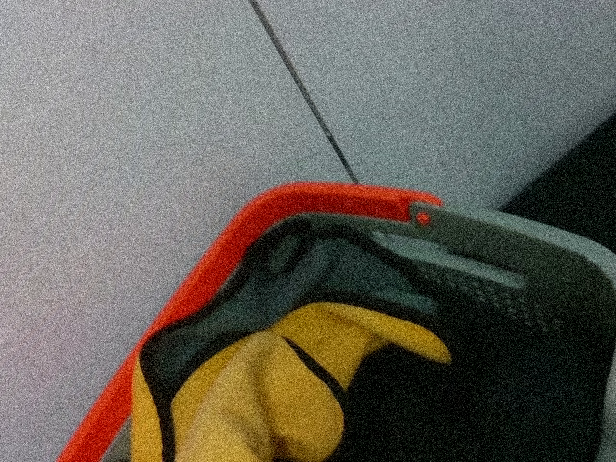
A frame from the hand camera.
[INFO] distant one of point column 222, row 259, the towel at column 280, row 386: point column 222, row 259
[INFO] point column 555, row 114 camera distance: 59.5 cm
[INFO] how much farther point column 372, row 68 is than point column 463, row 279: 8.4 cm
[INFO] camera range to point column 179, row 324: 36.5 cm
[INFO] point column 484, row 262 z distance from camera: 39.0 cm
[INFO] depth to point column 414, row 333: 36.1 cm
